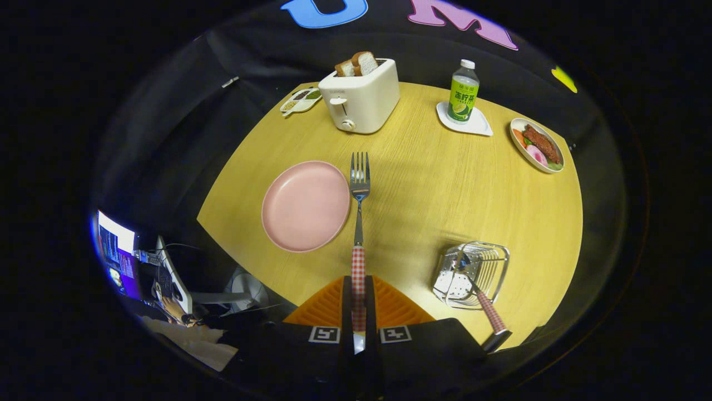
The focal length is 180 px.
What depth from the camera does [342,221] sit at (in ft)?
1.048

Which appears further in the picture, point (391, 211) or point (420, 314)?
point (391, 211)

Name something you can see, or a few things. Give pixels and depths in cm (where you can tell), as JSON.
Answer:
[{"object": "empty pink plate", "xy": [305, 205], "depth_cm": 36.8}, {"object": "spoon", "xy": [483, 303]}, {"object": "fork", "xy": [359, 223]}, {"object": "wire holder", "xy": [473, 273]}]

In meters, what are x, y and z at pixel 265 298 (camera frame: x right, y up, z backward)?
(-0.748, -0.811, -1.126)

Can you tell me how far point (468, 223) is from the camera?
292 millimetres

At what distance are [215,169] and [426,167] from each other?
1.102 m

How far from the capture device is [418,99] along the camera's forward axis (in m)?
0.440

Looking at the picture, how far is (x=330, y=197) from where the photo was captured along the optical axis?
0.362 meters

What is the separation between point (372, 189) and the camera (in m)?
0.359

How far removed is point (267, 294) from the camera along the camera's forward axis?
1133 mm

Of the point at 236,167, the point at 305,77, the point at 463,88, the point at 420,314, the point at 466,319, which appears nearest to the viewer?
the point at 420,314

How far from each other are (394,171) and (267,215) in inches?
11.61

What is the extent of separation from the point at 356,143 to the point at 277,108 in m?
0.481

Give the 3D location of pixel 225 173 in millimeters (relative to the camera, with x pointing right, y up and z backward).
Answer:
(-471, 139, -498)

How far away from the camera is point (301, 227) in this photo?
34.8 centimetres

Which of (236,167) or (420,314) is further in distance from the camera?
(236,167)

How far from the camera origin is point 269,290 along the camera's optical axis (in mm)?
1141

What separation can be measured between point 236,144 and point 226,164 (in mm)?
475
